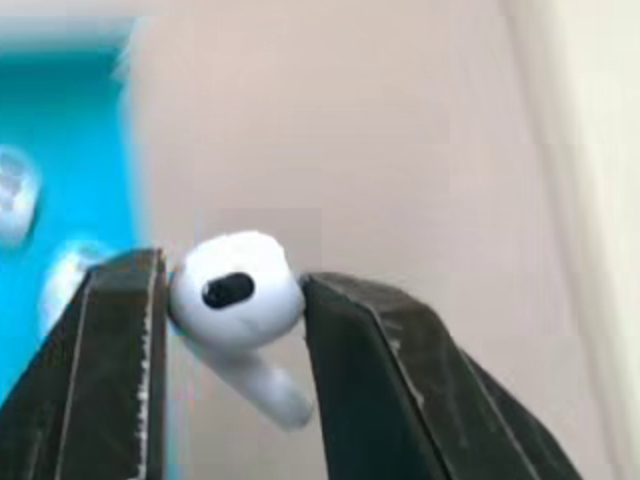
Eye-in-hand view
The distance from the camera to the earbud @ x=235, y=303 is 9.7 centimeters.
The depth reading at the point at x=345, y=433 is 8.5 centimeters.
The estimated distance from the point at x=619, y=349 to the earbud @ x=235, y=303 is 17.0 centimeters.
